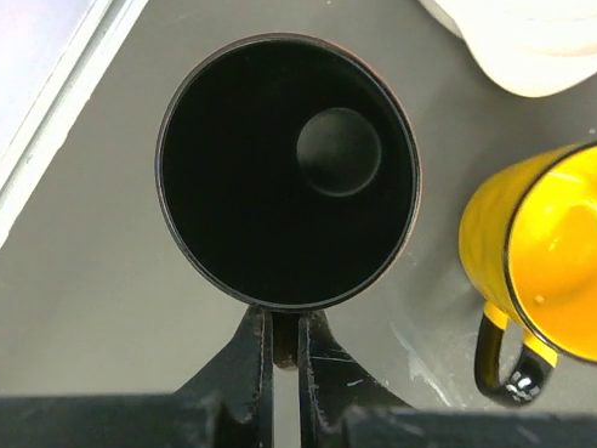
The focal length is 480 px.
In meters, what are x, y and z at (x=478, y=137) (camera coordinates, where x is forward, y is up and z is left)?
(0.262, 0.047, -0.098)

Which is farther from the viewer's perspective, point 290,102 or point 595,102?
point 595,102

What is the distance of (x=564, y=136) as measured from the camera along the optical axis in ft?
0.85

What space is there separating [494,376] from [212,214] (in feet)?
0.52

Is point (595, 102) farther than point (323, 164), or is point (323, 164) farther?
point (595, 102)

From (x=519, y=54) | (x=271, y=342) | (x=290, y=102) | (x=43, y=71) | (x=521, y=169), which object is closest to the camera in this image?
(x=271, y=342)

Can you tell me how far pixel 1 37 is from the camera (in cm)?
24.7

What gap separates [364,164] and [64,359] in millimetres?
238

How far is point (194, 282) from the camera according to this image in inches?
10.99

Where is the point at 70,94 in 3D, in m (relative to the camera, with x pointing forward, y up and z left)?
(0.281, 0.077, 0.135)

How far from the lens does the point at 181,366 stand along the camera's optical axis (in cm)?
28.2

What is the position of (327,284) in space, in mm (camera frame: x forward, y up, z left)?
(113, -15, -7)

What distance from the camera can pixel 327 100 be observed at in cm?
14.2

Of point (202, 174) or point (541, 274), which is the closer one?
point (202, 174)

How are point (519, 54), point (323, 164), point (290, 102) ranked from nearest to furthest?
1. point (290, 102)
2. point (323, 164)
3. point (519, 54)

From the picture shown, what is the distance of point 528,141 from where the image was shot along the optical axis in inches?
10.23

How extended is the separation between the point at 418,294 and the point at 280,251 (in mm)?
158

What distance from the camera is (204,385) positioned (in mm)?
81

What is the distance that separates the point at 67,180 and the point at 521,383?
0.26 m

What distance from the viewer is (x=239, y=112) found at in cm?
12.6

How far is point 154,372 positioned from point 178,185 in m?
0.21

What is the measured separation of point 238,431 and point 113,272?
0.867 ft

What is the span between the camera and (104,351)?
286mm
